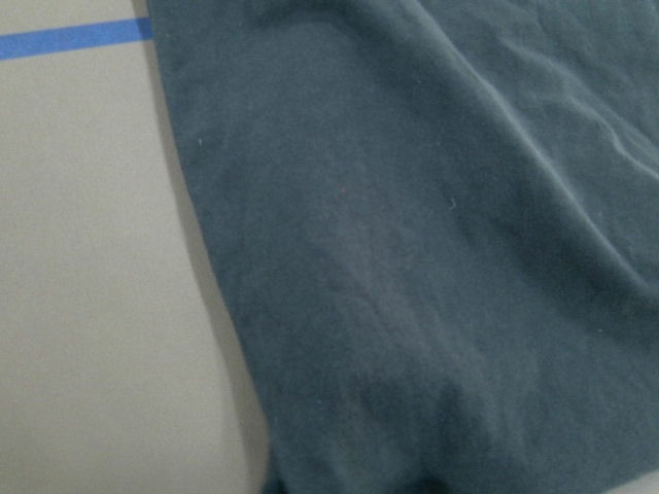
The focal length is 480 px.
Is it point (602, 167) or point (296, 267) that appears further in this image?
point (602, 167)

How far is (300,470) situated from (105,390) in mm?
67

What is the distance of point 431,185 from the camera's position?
0.603ft

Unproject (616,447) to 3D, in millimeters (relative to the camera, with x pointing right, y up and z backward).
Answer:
(98, -68, -164)

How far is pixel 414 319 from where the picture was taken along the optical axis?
0.163 meters

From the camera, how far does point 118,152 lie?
0.171 meters

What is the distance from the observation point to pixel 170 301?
0.162m

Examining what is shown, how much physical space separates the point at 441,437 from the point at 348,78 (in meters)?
0.136

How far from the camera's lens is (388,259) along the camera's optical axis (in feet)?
0.555

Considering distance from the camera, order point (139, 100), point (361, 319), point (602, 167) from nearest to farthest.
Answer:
1. point (361, 319)
2. point (139, 100)
3. point (602, 167)

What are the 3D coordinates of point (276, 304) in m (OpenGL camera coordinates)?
(-0.018, -0.018, -0.160)

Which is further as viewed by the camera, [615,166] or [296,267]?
[615,166]

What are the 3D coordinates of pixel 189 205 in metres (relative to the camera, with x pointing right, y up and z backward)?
(-0.050, 0.016, -0.171)

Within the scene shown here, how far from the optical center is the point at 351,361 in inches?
6.02

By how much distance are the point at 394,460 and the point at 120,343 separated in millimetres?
96

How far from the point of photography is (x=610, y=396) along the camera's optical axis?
0.169 meters

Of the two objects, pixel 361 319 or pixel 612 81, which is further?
pixel 612 81

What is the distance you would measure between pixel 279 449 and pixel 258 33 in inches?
6.05

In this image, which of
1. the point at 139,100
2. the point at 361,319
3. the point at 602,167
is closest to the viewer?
the point at 361,319

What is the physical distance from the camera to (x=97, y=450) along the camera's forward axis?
0.146 meters

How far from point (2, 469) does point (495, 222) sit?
18.2cm

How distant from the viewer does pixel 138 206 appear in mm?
167

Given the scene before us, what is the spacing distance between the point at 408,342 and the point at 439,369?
0.013 m
